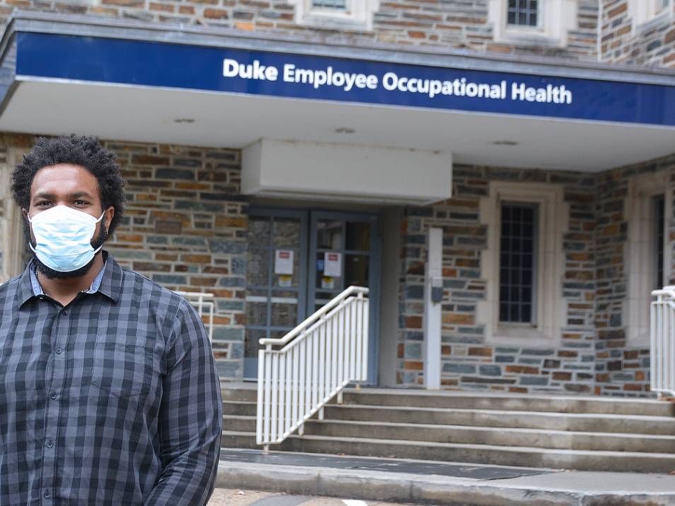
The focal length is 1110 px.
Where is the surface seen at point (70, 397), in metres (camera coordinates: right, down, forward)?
(-0.56, 0.30, 2.33)

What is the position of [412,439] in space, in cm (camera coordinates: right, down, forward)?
(68, 171, 1017)

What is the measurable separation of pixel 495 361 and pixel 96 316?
1119 cm

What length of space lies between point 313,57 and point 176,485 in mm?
8087

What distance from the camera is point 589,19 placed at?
13957 mm

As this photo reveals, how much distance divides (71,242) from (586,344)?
11.8 meters

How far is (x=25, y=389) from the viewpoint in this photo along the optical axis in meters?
2.33

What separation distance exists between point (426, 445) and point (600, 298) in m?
4.65

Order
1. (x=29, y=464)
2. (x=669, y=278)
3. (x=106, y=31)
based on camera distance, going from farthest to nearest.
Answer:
(x=669, y=278) > (x=106, y=31) > (x=29, y=464)

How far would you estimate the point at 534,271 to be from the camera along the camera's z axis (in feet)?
45.0

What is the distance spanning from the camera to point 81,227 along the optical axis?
240 centimetres

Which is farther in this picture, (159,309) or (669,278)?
(669,278)

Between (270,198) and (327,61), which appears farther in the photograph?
(270,198)

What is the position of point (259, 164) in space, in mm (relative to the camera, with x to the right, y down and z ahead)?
(-831, -936, 11750)

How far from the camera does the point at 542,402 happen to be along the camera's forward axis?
1038cm

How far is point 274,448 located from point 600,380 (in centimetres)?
523

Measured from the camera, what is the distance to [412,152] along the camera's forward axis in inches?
479

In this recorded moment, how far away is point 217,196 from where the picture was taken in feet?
41.4

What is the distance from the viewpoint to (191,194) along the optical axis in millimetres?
12536

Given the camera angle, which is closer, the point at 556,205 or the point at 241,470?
the point at 241,470

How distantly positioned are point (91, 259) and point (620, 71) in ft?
30.1

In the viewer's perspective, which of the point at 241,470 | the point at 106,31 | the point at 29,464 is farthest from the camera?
the point at 106,31

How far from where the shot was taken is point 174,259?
1245 centimetres
